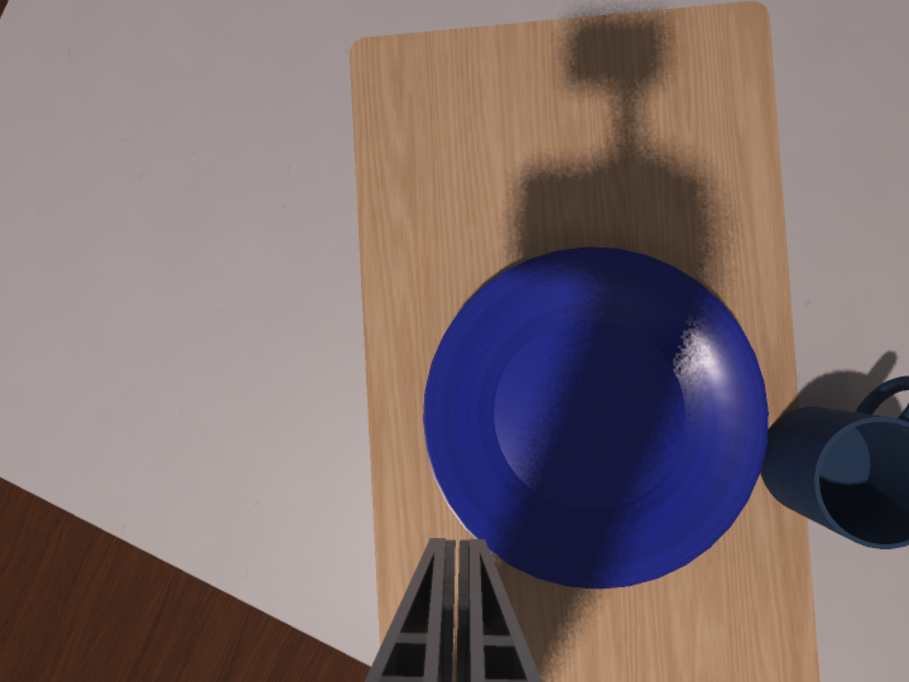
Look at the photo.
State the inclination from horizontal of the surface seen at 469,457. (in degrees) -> approximately 20°
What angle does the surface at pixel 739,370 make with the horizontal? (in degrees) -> approximately 20°
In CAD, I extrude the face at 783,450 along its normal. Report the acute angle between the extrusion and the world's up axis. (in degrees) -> approximately 90°
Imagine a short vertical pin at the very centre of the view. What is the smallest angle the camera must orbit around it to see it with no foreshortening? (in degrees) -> approximately 86°
